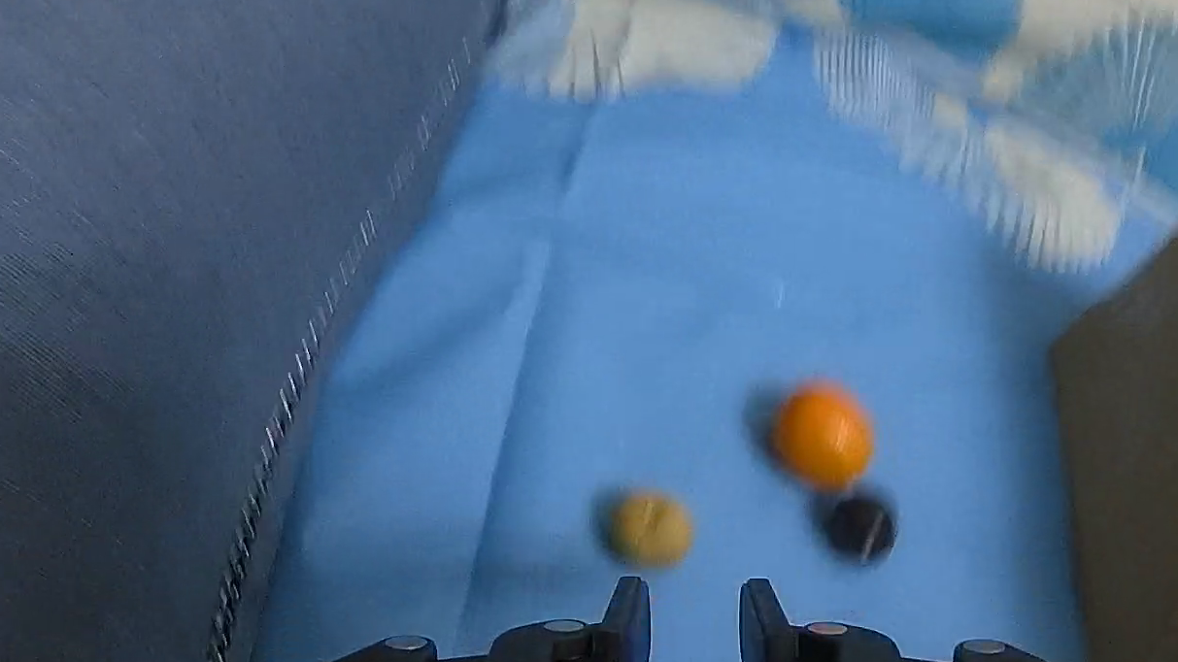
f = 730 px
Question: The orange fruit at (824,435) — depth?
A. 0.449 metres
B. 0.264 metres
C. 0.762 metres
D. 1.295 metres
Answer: B. 0.264 metres

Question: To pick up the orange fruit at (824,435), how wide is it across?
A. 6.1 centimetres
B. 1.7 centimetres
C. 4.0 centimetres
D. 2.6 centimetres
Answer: C. 4.0 centimetres

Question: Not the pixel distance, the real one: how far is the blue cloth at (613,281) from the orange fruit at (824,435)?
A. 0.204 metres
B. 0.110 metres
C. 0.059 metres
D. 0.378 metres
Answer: B. 0.110 metres

